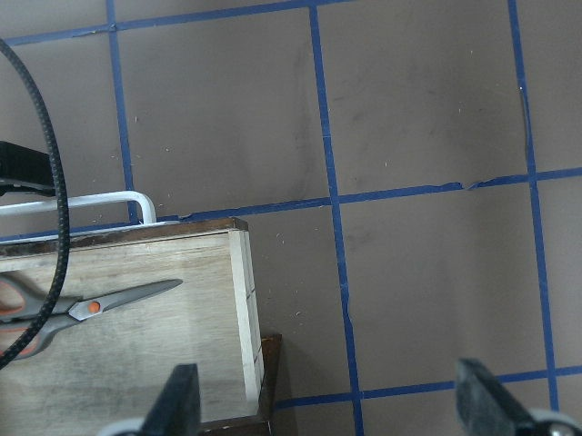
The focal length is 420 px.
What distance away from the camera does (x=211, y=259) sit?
38.9 centimetres

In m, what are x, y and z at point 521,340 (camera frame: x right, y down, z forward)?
(0.278, 0.147, 0.511)

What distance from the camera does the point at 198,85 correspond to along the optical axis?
508 millimetres

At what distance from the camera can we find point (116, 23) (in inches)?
19.96

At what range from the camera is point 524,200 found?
0.51m

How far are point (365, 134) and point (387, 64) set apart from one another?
0.09 m

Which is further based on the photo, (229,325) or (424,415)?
(424,415)

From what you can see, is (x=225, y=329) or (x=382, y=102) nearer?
(x=225, y=329)

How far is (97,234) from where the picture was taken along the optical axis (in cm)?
32.8

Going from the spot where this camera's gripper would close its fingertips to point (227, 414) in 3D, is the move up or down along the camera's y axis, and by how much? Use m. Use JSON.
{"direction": "down", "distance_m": 0.120}

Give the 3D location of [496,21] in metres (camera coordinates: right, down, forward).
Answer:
(0.245, -0.237, 0.503)

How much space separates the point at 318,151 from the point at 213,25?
0.645 feet

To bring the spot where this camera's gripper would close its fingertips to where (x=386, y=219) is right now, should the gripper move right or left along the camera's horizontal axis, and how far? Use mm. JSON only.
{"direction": "right", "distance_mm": 102}

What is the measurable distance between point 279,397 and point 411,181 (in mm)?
308

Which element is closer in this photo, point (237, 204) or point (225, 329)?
point (225, 329)

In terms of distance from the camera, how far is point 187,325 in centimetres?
38.7

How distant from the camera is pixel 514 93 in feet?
1.66

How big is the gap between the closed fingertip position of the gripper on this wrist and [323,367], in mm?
376

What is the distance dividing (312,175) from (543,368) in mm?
366

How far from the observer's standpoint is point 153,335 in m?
0.39

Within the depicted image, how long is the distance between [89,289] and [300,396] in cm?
27.9

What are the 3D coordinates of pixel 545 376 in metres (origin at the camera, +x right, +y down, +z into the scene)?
(0.308, 0.192, 0.512)

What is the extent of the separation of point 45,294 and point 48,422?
0.12 meters

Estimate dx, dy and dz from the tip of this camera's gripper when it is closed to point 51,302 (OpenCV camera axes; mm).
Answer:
(-196, 6, 162)

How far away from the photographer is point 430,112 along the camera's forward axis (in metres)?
0.51
